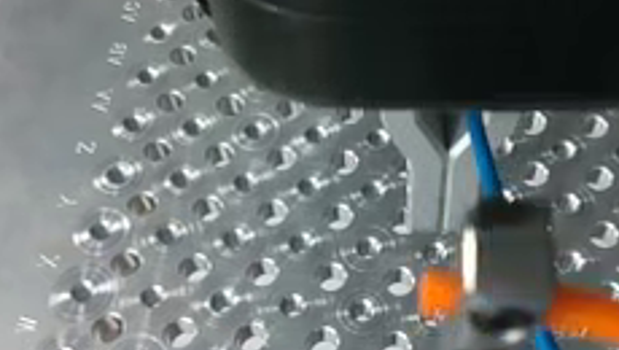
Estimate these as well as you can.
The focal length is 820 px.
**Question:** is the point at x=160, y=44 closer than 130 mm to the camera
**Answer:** no

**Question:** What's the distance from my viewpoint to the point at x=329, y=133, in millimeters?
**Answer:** 265 mm from the camera.

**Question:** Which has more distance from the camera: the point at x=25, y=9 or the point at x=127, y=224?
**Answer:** My answer is the point at x=25, y=9.

